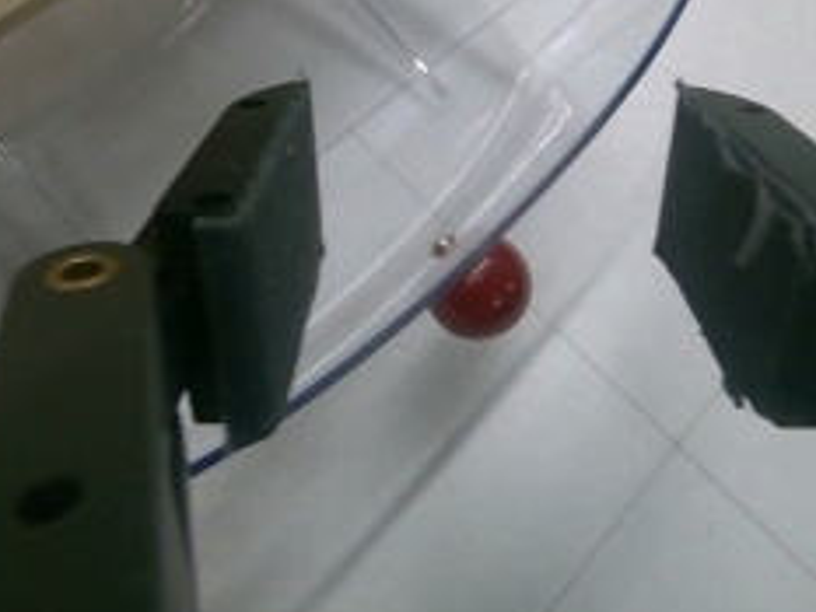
For my lab report, what is the width of the small dark-red round knob @ (x=481, y=309)? Answer in inches.
0.6 inches
Tell me how far into the scene the small dark-red round knob @ (x=481, y=309) sits, measured from the camera. Answer in inches.
4.8 inches
